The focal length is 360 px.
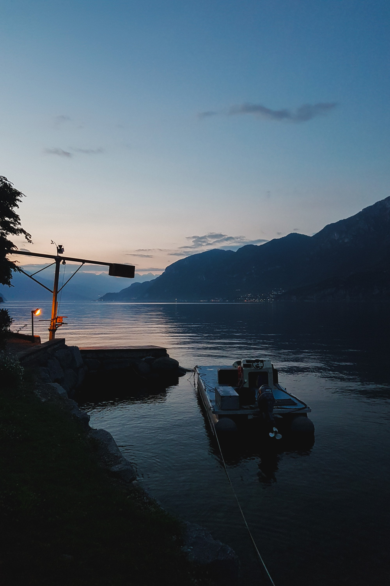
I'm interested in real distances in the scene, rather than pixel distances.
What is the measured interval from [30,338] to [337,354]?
41877 millimetres

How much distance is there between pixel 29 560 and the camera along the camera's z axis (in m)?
6.54

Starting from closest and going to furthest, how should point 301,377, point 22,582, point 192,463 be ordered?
point 22,582, point 192,463, point 301,377

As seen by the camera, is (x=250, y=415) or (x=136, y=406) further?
(x=136, y=406)

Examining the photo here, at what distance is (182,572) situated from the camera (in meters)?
7.57

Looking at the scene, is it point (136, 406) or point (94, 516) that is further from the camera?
point (136, 406)

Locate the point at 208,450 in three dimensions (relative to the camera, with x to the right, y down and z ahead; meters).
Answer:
(0.73, 8.51, 19.39)

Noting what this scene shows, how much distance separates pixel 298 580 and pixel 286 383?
87.0 feet

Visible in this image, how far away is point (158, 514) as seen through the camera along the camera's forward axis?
966 cm

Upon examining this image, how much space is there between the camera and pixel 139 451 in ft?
61.8

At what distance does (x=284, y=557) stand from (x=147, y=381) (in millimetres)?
28286

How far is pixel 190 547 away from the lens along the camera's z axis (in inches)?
332

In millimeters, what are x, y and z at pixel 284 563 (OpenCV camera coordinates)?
(2593, 7846, 10406)

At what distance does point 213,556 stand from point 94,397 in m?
24.7

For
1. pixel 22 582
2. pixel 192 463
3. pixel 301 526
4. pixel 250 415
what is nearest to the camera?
pixel 22 582

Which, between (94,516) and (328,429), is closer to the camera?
(94,516)

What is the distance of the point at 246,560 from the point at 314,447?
10.4 metres

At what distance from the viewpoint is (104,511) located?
9062 mm

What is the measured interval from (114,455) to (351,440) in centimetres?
1401

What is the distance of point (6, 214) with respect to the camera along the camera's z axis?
27703mm

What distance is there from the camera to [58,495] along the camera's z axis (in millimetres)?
9227

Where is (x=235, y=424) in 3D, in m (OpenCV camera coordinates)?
(2.39, 7.67, 20.95)

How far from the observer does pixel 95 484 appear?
10.6 m
